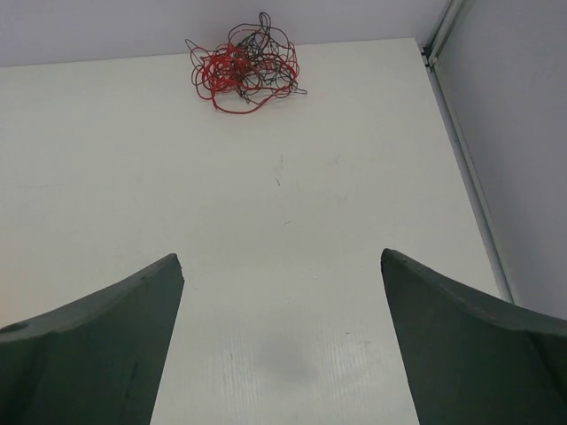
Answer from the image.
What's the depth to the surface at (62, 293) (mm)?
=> 477mm
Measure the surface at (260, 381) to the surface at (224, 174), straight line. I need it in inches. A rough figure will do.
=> 12in
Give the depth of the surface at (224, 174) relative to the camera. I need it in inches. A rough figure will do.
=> 22in
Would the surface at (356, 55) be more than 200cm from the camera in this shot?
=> No
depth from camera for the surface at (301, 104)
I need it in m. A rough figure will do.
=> 0.64m
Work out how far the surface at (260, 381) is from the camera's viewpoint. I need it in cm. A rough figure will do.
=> 45cm
